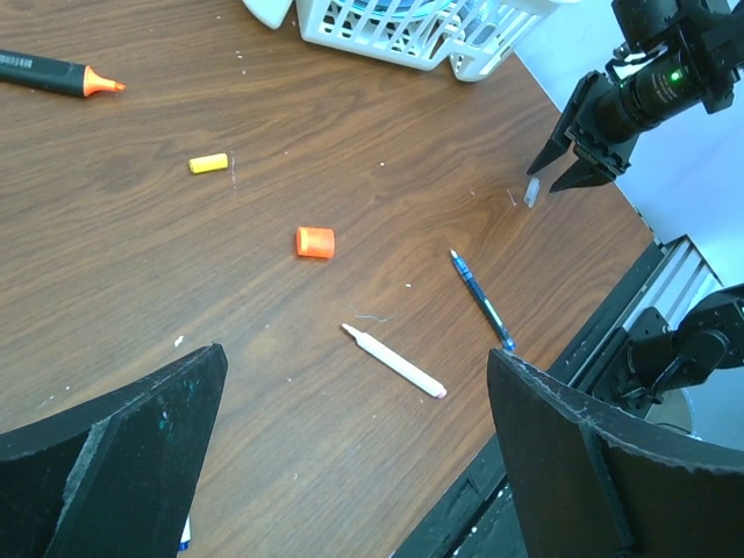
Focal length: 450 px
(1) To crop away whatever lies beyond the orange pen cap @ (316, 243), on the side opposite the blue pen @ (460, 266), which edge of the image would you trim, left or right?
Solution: left
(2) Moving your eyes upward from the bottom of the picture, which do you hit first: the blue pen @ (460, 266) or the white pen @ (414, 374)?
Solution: the white pen
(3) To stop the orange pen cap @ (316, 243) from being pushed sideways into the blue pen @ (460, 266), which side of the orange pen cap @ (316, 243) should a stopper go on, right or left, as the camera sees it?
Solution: right
